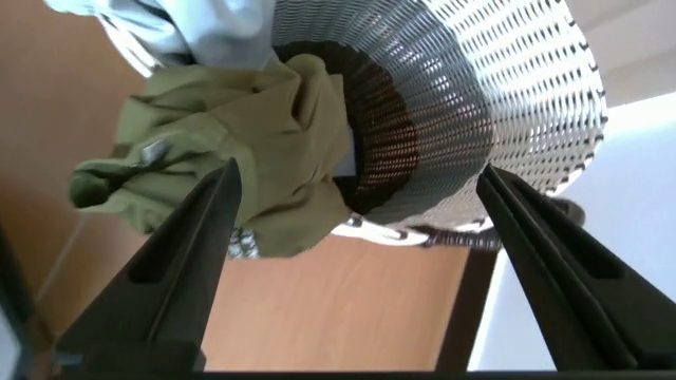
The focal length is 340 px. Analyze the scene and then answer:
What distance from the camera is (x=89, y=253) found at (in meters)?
0.575

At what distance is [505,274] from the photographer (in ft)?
2.675

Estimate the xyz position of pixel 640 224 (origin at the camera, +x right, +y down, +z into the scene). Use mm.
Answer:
(559, 63, 626)

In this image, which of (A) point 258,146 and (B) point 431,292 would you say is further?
(B) point 431,292

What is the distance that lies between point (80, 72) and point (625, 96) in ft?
3.456

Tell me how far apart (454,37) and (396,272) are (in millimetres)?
521

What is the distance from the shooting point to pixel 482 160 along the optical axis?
542 mm

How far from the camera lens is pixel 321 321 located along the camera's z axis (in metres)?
0.730

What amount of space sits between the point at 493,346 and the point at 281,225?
73.8 cm

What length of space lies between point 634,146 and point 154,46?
859 mm

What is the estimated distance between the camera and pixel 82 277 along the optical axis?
568mm

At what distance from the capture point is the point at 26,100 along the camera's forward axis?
55.5 centimetres

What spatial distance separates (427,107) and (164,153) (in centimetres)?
53.4

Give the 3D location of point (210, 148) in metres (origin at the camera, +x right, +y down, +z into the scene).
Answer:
(-0.070, -0.023, 0.192)

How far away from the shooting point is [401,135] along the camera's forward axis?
702 millimetres

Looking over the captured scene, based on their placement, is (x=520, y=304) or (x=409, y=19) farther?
(x=520, y=304)

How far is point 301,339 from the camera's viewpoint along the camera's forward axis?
27.89 inches

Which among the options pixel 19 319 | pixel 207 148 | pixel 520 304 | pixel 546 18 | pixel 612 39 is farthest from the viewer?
pixel 520 304

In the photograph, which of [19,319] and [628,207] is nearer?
[19,319]

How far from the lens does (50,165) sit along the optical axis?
1.844 ft

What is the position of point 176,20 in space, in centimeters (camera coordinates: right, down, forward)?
(-10.7, -11.4, 23.0)

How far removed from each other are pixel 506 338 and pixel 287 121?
0.766m

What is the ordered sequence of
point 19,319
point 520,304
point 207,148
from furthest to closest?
point 520,304 > point 19,319 > point 207,148
